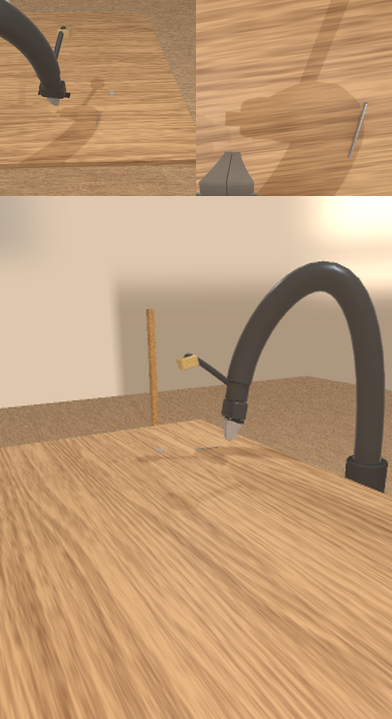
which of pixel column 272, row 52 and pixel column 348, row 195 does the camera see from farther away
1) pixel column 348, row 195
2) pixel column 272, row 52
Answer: 1)
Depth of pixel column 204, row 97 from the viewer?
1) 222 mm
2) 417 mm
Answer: 1)
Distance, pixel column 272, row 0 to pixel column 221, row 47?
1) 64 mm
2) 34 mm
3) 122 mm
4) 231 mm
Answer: 1)
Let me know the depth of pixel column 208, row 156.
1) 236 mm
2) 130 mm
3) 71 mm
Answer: 1)
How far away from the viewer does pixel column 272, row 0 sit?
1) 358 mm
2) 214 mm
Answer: 2)
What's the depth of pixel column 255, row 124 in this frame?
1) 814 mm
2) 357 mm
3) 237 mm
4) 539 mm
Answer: 3)
